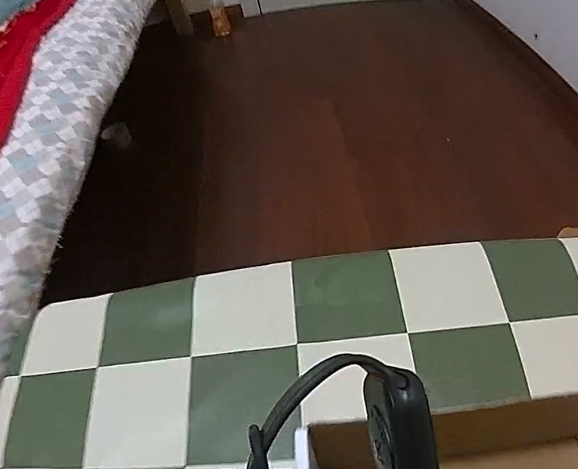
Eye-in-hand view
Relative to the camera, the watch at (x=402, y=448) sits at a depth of 9.5 cm.
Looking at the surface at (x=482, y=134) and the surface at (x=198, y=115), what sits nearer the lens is the surface at (x=482, y=134).
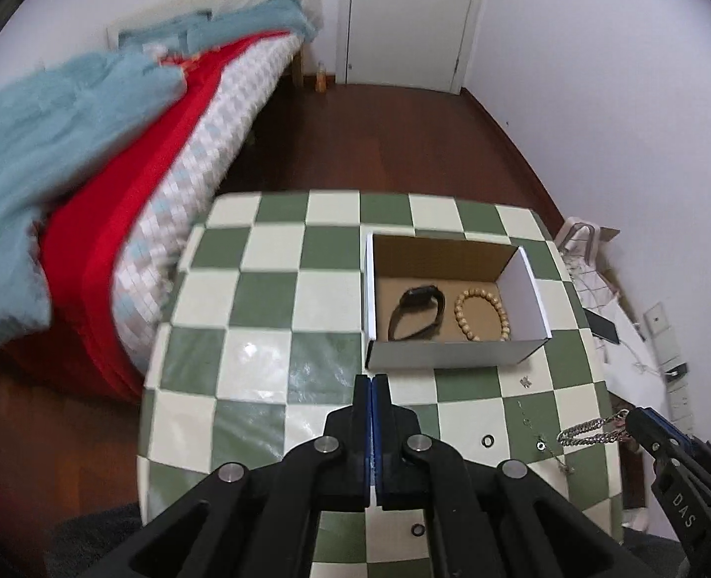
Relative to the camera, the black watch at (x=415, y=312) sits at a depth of 34.5 cm.
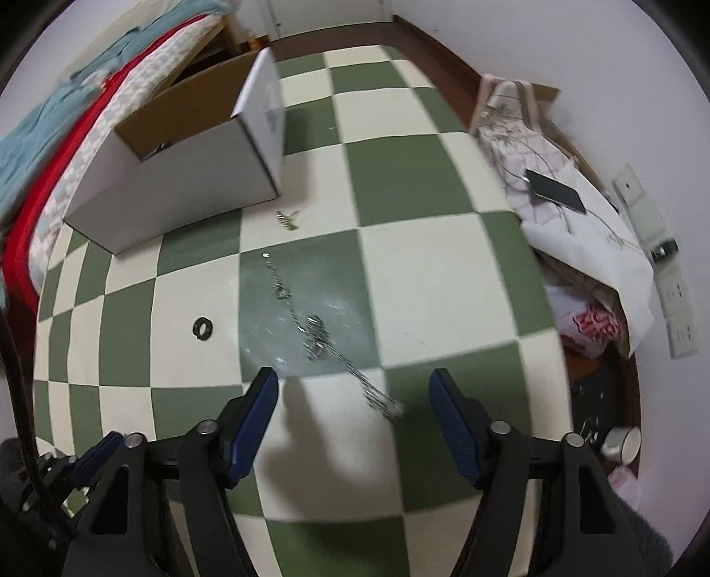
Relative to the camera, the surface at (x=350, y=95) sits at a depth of 20.6 cm.
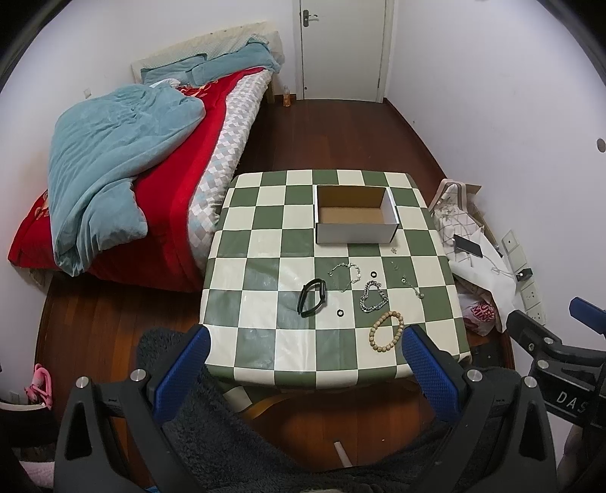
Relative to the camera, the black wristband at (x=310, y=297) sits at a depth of 46.8 cm.
